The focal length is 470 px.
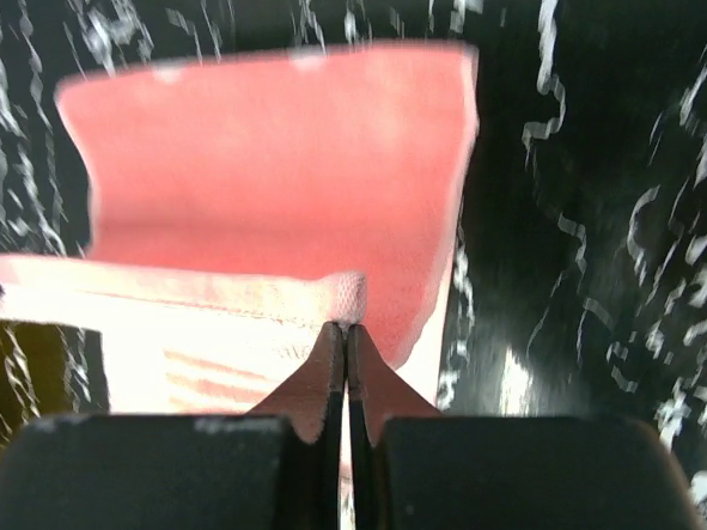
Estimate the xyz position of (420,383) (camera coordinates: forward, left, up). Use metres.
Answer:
(0.257, -0.037, -0.065)

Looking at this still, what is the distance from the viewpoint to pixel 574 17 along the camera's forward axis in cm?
20.2

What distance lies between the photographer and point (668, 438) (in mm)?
219

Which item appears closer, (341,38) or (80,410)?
(341,38)

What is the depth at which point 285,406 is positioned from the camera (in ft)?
0.270

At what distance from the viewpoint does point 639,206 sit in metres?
0.206

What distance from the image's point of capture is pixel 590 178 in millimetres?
211

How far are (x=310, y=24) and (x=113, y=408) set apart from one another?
299 mm

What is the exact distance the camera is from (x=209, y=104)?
26.2cm

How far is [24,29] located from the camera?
1.010 ft

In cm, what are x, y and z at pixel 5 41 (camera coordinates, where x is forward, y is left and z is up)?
(31.6, 23.5, 15.1)

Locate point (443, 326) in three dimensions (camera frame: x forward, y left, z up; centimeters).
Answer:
(24.7, -4.7, -3.2)

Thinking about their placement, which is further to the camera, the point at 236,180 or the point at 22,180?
the point at 22,180

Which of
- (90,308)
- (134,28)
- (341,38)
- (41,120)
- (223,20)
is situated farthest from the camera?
(41,120)

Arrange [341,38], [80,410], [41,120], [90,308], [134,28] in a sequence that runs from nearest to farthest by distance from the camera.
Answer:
[90,308] → [341,38] → [134,28] → [41,120] → [80,410]

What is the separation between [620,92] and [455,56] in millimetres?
73

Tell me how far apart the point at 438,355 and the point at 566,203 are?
100mm

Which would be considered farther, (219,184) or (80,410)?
(80,410)

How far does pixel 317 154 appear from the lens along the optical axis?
0.246 metres

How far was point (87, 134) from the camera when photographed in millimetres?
297

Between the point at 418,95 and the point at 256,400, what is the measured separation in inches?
7.96

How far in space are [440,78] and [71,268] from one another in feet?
0.609

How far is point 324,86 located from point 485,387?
175 millimetres
